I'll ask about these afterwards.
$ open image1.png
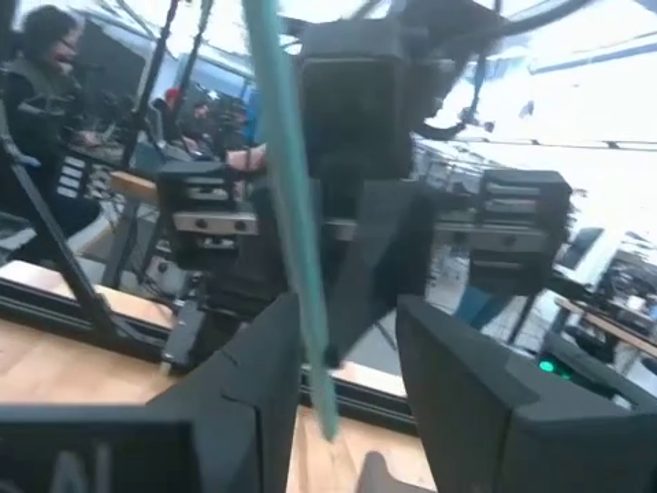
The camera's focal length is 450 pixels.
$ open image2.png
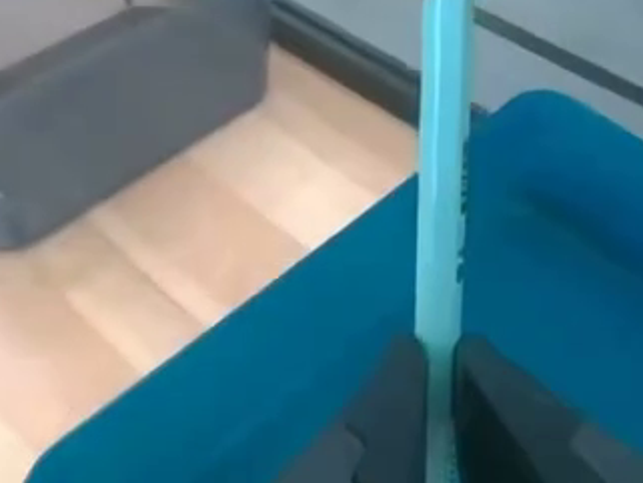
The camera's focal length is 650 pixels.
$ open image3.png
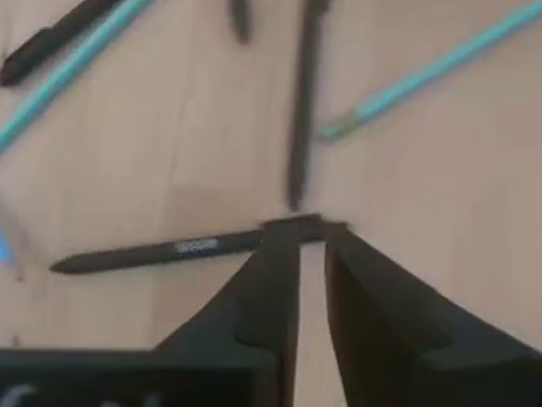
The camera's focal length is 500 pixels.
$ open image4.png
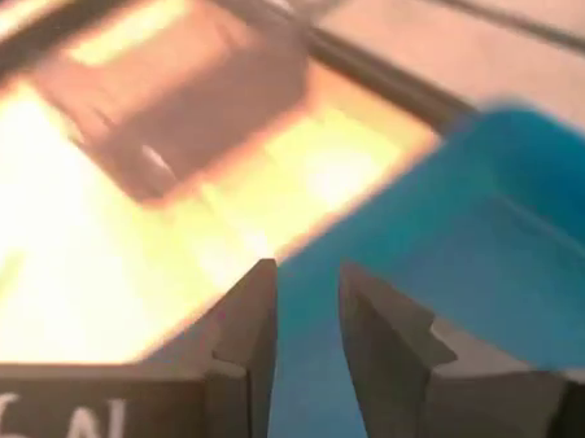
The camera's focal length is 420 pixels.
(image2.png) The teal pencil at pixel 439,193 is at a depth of 0.100 meters.
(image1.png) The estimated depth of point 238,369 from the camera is 0.067 meters.
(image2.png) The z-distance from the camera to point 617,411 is 0.258 meters.
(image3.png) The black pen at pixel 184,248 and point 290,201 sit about 0.056 meters from each other.
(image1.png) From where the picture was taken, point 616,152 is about 4.196 meters away.
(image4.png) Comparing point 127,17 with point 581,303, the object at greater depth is point 127,17.
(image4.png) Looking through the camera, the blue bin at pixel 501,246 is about 0.259 meters away.
